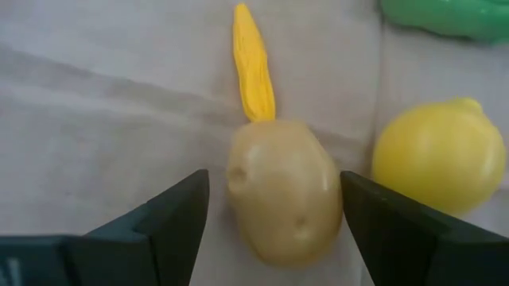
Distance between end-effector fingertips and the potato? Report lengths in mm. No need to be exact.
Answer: 21 mm
